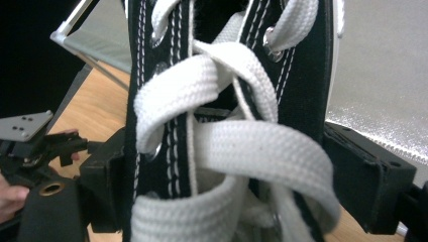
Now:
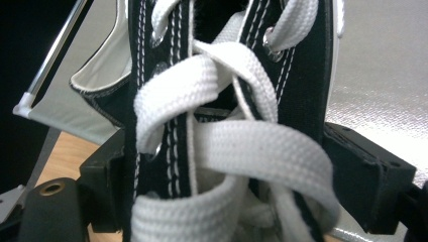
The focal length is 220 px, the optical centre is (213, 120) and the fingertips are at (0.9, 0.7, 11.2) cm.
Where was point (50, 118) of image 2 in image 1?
[83, 45]
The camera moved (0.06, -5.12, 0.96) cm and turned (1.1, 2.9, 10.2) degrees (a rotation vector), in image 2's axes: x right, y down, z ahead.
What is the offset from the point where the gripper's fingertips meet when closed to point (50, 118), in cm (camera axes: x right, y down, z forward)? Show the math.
In image 1: (83, 45)
Lens distortion: small
Without the rotation = (83, 45) rotated by (-1.1, -2.9, -10.2) degrees = (57, 73)
Parallax in y = 73 - 118 = -45 px
Pixels from centre = 73 - 120 = -47 px
Depth = (focal length * move down - pixels from centre * move ahead) / parallax = (220 * (-5.12) - (-47) * 0.96) / (-45) = (-1126.4 - (-45.12)) / (-45) = -1081.28 / (-45) = 24.0 cm
Right of the camera = (x - centre x) * depth / focal length = (50 - 213) * 24.0 / 220 = -17.8 cm
Down from the camera = (y - centre y) * depth / focal length = (118 - 120) * 24.0 / 220 = -0.2 cm
From the fingertips = (right, down, depth) - fingertips = (-17.8, -0.2, 24.0) - (0.9, 0.7, 11.2) = (-18.7, -0.9, 12.8) cm
If I closed now, would that point be between the fingertips? no
